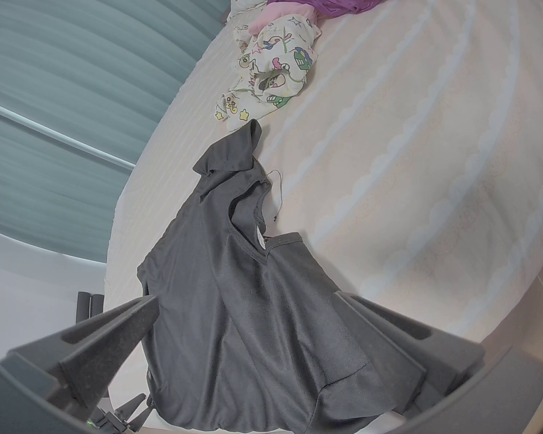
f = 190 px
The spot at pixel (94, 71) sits 753 millimetres from the camera.
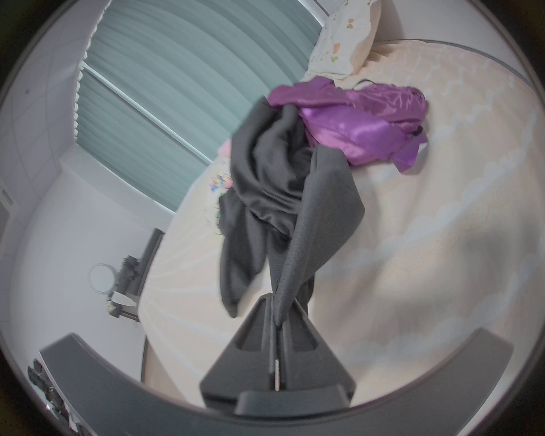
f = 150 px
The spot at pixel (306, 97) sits 168 millimetres from the camera.
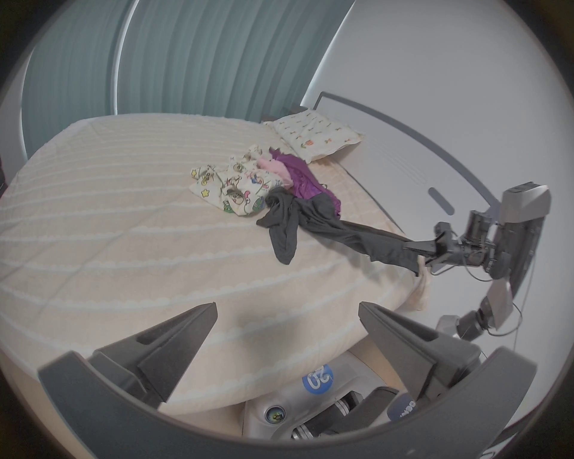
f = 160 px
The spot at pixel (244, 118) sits 1323 millimetres from the camera.
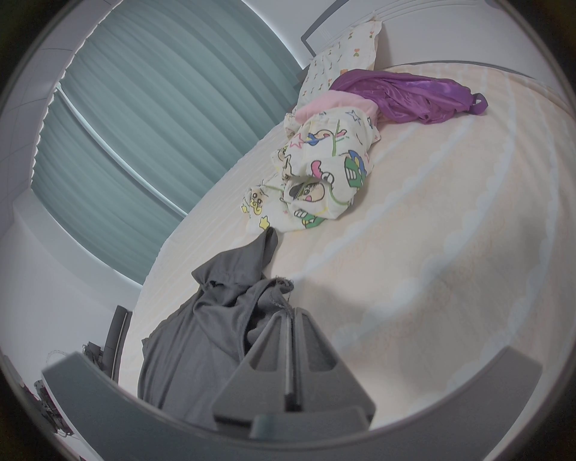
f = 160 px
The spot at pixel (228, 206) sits 478 millimetres from the camera.
